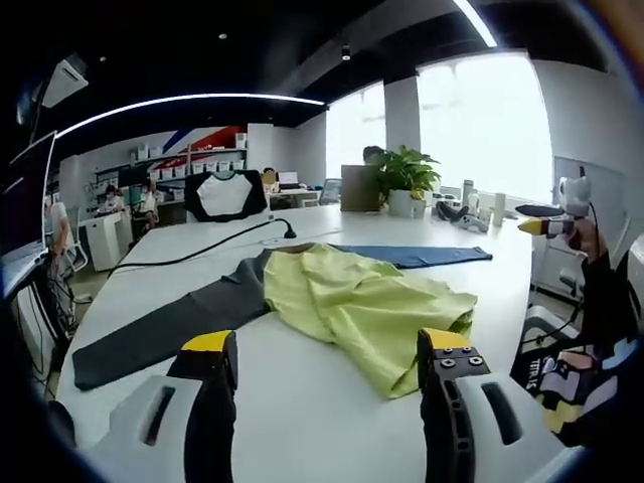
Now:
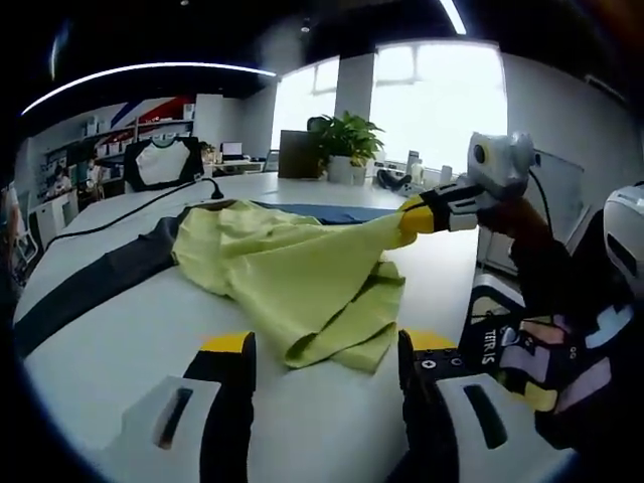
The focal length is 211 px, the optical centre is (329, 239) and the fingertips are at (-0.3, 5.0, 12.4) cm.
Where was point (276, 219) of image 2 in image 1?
[359, 267]
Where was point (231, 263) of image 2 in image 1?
[330, 312]
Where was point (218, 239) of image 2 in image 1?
[308, 287]
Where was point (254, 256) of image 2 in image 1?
[349, 306]
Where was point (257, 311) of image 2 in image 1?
[362, 356]
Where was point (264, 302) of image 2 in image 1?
[367, 348]
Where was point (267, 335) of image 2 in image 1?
[372, 375]
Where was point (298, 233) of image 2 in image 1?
[384, 284]
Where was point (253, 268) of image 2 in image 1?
[351, 317]
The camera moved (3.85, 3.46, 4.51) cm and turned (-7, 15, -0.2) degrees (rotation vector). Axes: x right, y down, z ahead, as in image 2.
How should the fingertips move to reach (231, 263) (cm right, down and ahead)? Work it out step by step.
In image 1: (330, 312)
Lens distortion: too large to triangulate
Depth by eye ≈ 20.8 cm
Right of the camera ≈ -10.5 cm
Down from the camera ≈ 2.6 cm
From the fingertips = (right, down, depth) - fingertips = (-10.5, 2.6, 20.8) - (-0.3, 5.0, 12.4) = (-10.2, -2.4, 8.4) cm
Between the fingers? no
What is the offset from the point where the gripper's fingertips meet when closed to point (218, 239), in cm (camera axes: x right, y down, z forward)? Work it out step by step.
In image 1: (308, 287)
Lens distortion: too large to triangulate
Depth by eye ≈ 26.2 cm
Right of the camera ≈ -15.3 cm
Down from the camera ≈ 0.1 cm
From the fingertips = (right, down, depth) - fingertips = (-15.3, 0.1, 26.2) - (-0.3, 5.0, 12.4) = (-15.0, -4.9, 13.8) cm
Between the fingers? no
